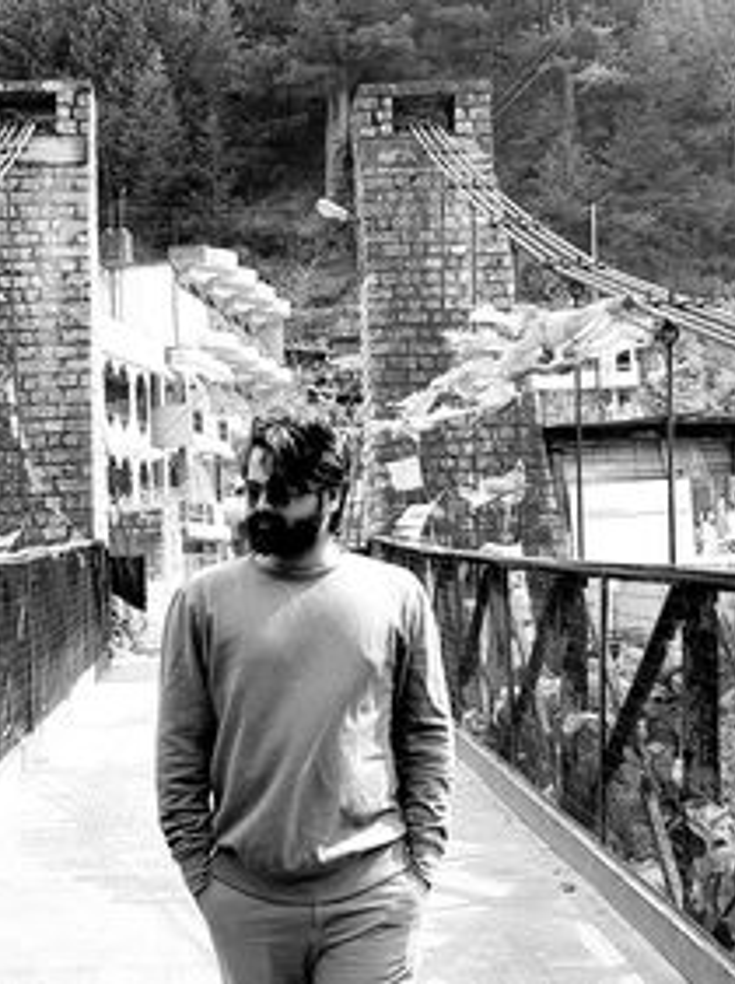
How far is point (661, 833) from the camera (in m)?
3.58
